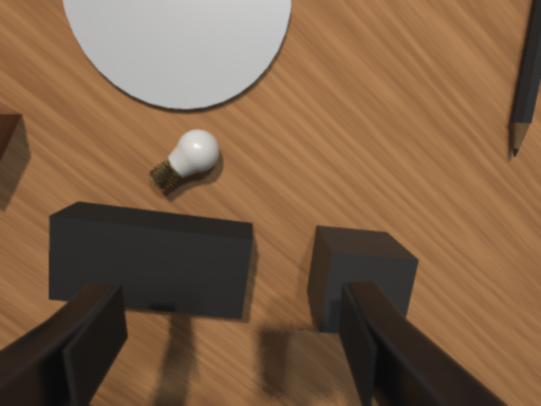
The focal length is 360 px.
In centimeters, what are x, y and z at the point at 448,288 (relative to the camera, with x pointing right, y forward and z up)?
(9.9, 20.1, -4.7)

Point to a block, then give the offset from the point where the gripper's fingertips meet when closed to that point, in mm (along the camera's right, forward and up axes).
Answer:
[151, 258], offset (-41, 45, 9)

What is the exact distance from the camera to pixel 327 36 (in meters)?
0.167

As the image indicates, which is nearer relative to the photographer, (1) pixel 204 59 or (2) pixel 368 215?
(1) pixel 204 59

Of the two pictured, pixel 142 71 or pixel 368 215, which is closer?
pixel 142 71

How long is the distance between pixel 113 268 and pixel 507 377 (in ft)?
0.760

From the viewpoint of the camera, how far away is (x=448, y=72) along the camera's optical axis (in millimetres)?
174

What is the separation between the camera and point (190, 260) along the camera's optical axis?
0.531 feet

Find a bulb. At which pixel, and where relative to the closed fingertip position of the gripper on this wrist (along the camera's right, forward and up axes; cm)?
(186, 159), offset (-2.5, 4.4, 5.3)

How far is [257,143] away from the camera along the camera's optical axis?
17.7 centimetres

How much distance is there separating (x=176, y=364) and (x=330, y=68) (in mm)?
177

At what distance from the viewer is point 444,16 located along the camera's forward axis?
168 mm

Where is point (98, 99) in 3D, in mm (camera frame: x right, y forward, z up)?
(-80, 169, 48)

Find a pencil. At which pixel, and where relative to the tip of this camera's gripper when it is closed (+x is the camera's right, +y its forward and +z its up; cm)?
[528,81], offset (13.2, 5.4, 9.0)

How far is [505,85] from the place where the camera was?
176 mm

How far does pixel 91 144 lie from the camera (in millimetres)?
174

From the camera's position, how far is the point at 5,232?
7.15 inches

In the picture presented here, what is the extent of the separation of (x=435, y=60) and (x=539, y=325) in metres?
0.162

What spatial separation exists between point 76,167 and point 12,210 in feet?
0.131
